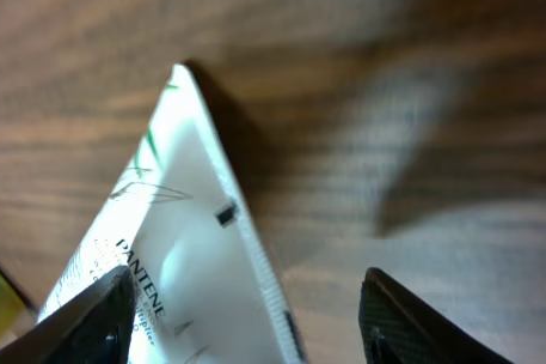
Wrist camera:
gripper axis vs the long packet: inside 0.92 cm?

no

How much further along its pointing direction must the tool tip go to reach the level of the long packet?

1.0 cm

